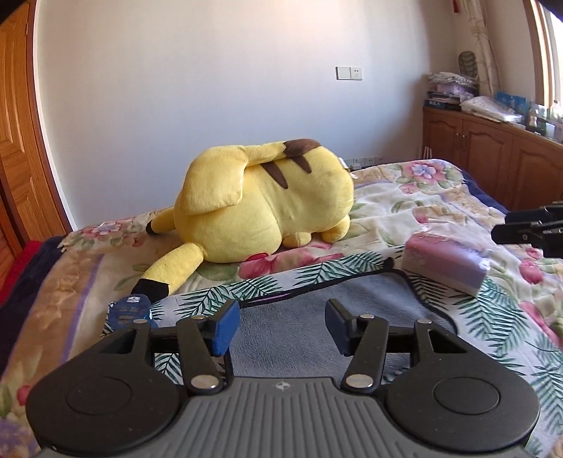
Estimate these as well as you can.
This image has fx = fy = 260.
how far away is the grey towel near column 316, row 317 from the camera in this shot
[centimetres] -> 35.1 cm
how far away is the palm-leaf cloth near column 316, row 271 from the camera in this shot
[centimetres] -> 44.8 cm
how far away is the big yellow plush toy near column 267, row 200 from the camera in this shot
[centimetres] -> 50.6 cm
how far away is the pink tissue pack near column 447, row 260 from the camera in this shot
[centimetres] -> 36.2 cm
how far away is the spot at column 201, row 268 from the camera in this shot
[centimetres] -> 49.3 cm
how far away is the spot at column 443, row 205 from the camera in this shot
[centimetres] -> 65.0 cm
